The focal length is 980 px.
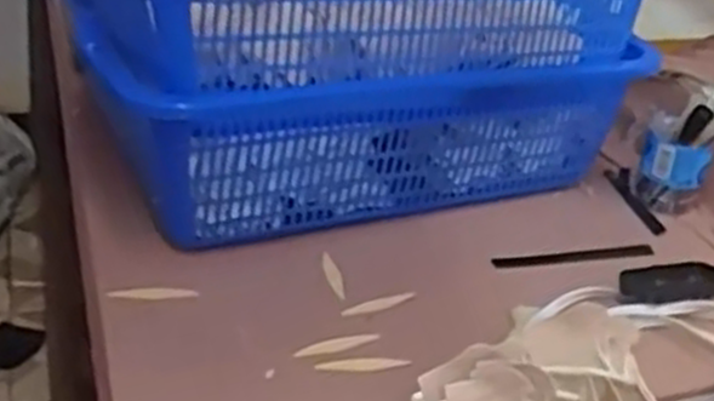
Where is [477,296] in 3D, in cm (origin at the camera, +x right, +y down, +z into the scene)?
(10.4, 8.2, 85.1)

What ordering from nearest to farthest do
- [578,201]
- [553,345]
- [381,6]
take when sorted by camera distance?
[553,345], [381,6], [578,201]

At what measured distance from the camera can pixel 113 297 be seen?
812 millimetres

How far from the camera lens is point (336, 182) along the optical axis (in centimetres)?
88.9

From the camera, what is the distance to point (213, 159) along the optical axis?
0.81 metres

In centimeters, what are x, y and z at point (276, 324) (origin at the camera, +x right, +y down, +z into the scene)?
(-6.0, 9.5, 80.0)

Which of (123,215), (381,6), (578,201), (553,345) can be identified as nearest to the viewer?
(553,345)

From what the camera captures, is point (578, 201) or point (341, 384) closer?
point (341, 384)

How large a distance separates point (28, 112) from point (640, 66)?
5.421ft

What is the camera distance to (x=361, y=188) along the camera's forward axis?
35.58 inches

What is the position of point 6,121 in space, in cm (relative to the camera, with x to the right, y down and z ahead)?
(-73.7, -17.6, 222.8)

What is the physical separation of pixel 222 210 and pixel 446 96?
21.4 cm

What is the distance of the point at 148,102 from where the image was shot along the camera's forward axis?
0.77 meters

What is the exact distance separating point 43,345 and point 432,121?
1.13 m

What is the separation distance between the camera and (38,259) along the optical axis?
202.1 cm

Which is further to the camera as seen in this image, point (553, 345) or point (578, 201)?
point (578, 201)

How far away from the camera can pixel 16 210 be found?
2.11 metres

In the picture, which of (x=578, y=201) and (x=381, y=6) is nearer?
(x=381, y=6)

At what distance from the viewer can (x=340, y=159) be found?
87.3 cm

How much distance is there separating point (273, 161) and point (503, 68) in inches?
8.81

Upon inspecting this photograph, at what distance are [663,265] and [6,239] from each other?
1.49 meters

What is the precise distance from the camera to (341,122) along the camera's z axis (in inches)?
33.33
